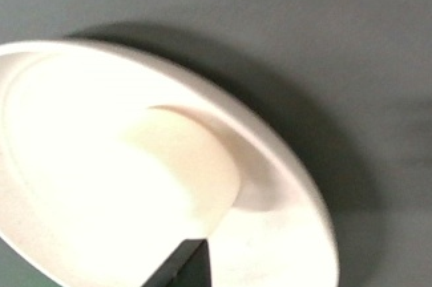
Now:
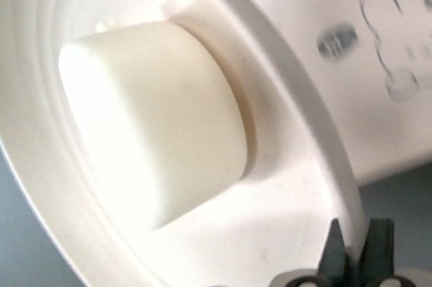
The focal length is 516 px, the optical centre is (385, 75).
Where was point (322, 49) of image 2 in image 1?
out of view
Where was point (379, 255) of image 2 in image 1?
on the gripper
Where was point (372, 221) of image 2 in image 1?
on the gripper
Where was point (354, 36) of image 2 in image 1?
out of view
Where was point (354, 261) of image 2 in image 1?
on the gripper
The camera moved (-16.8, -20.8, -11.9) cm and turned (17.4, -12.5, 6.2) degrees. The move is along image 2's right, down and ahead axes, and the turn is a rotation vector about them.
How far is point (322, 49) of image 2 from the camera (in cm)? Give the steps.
Match in image 1: out of view, so can't triangulate
Estimated depth ≈ 29.6 cm
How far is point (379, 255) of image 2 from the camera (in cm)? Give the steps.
Match in image 1: it moves with the camera, so can't triangulate
Estimated depth ≈ 13.7 cm
